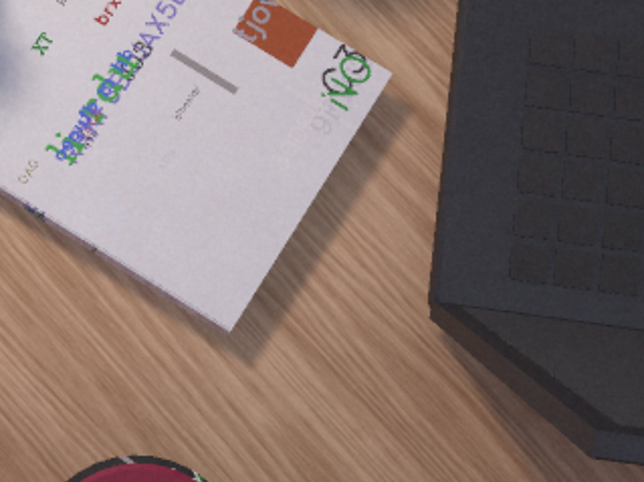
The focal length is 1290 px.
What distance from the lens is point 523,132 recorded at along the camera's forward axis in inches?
22.59

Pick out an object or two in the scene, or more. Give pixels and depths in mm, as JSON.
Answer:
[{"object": "book", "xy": [120, 87], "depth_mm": 543}]

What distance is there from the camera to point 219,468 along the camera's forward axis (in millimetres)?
537

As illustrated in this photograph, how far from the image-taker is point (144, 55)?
547mm

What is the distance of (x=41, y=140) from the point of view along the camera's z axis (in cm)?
53.2

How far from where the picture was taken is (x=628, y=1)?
594 mm

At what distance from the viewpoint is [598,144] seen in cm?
57.8
